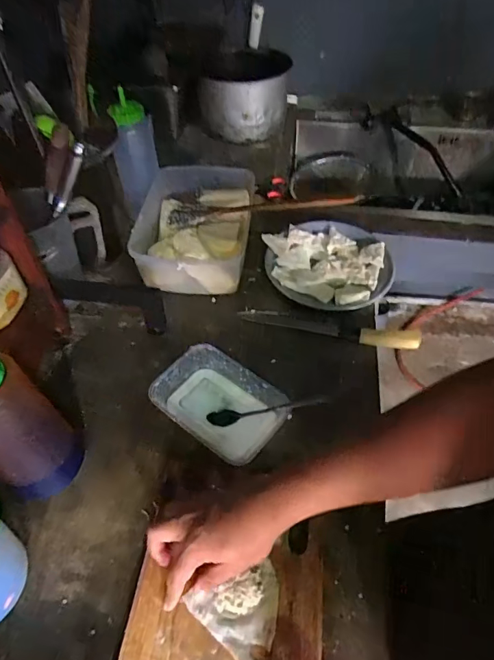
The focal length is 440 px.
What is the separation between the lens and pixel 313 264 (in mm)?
784

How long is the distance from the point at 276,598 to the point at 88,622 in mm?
198

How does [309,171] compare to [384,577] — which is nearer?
[384,577]

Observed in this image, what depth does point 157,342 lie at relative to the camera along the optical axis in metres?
0.689

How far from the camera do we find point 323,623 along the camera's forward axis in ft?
1.476

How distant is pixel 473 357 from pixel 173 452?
1.466 meters

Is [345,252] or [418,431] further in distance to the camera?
[345,252]

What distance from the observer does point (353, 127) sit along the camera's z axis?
1.158 metres

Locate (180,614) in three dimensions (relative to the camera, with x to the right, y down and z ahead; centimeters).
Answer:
(-6.7, 28.5, 44.1)

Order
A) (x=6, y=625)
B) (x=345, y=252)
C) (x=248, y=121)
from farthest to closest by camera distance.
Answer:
(x=248, y=121)
(x=345, y=252)
(x=6, y=625)

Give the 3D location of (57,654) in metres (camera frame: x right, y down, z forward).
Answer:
(-0.189, 0.324, 0.439)

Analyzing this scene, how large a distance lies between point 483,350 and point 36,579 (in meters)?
1.671

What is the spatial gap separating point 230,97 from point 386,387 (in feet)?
3.576

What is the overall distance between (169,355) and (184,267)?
0.455 feet

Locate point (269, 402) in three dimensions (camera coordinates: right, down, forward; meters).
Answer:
(0.031, 0.099, 0.602)

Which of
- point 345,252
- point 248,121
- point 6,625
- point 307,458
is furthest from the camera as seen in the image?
point 248,121

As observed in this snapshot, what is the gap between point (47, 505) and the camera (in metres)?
0.531

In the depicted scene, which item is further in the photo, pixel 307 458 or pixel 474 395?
pixel 307 458

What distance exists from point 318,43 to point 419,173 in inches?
17.22

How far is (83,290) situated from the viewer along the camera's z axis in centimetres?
67.0

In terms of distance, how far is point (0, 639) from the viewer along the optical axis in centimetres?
43.7

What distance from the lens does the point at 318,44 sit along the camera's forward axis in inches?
44.69

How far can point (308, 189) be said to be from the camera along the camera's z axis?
119.6cm
